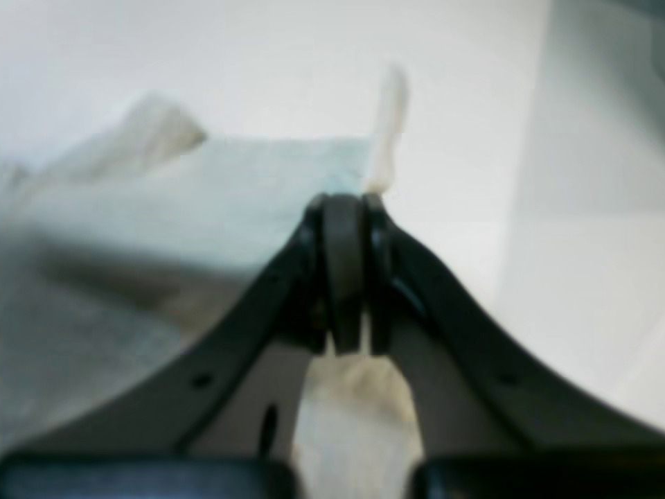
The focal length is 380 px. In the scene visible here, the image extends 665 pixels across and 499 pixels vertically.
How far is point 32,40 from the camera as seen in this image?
255 millimetres

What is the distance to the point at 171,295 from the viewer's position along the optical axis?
0.669 feet

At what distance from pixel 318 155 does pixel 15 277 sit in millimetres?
174

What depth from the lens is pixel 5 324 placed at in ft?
0.629

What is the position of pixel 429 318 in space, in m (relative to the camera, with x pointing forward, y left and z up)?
(0.073, -0.019, -0.013)

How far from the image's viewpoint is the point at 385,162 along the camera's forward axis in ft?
0.857

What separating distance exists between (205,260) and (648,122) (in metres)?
0.363

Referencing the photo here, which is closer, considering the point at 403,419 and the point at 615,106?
the point at 403,419

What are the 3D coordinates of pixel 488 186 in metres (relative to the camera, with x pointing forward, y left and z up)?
(0.266, -0.113, 0.045)

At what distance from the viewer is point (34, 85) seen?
0.247m

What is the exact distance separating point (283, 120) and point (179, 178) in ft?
0.265

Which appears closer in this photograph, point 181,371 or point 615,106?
point 181,371

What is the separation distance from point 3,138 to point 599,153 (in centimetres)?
40.7

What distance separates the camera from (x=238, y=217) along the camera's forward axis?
21.5cm

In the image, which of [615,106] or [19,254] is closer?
[19,254]

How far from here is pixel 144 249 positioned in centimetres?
20.1

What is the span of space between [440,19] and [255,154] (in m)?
0.202

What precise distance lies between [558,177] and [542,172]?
0.013 metres

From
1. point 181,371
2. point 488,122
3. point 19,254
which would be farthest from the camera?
point 488,122

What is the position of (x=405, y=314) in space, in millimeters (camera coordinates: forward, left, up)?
(86, -17, -15)

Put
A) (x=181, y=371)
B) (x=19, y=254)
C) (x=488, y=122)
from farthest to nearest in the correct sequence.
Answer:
(x=488, y=122) > (x=19, y=254) > (x=181, y=371)

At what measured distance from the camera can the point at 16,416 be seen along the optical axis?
18.2 centimetres

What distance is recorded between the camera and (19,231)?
0.654 ft
